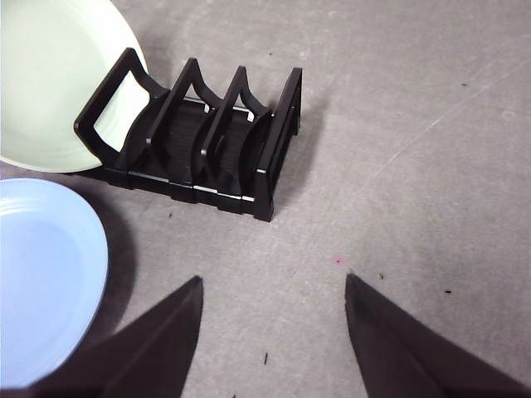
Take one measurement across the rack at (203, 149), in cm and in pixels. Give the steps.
Actual span: about 12.3 cm
Edges: (170, 195), (199, 69)
Span in the image = sqrt((199 - 170)^2 + (195 - 69)^2) = 129 px
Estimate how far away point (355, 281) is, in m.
0.11
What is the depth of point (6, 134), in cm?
31.3
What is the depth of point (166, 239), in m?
0.34
